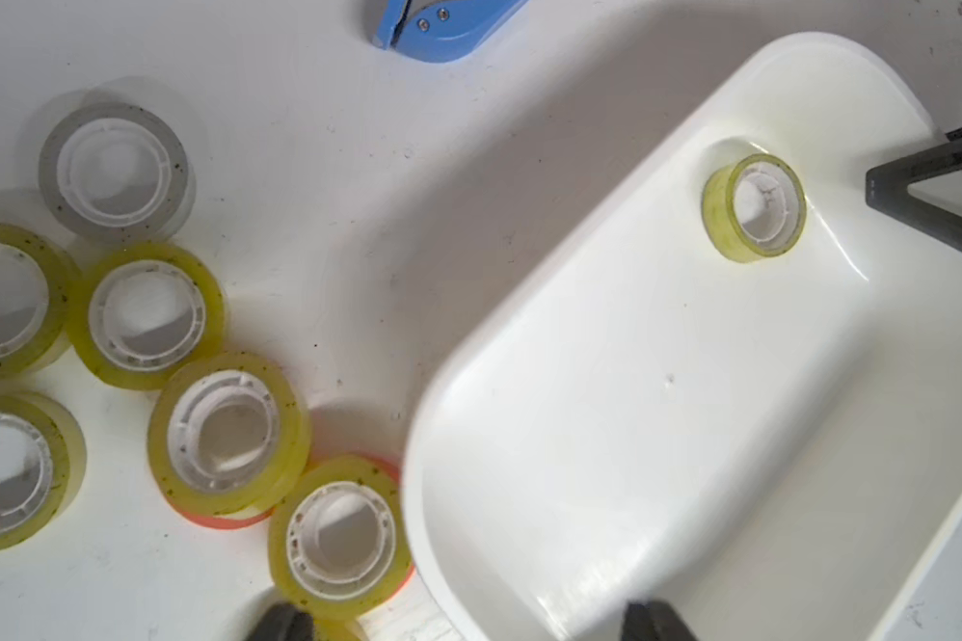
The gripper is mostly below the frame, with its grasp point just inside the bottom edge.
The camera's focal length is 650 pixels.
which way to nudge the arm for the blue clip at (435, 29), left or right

Should be left.

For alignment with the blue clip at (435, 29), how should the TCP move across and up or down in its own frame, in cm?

You'd move 1.5 cm left and 5.0 cm up.

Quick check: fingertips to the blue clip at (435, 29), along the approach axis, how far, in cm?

About 20.0 cm along the axis.

